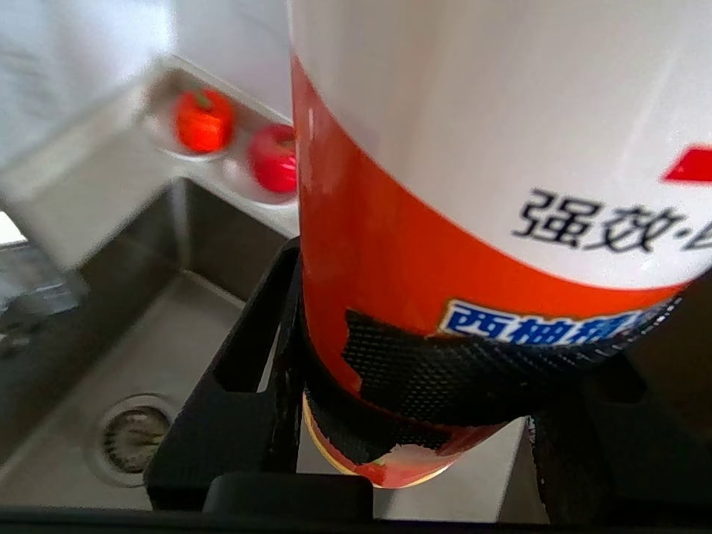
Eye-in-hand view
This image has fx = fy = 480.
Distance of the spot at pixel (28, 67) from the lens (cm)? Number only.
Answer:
45.1
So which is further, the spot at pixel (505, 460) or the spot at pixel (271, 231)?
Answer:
spot at pixel (271, 231)
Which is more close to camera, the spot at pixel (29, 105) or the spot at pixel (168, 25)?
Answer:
spot at pixel (29, 105)
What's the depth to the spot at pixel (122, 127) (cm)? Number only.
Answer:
62.9
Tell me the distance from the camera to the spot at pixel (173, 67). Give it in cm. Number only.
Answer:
67.5
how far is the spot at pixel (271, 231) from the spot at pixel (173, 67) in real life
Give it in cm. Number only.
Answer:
27.8
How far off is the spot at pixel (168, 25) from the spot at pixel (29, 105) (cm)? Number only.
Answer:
22.4
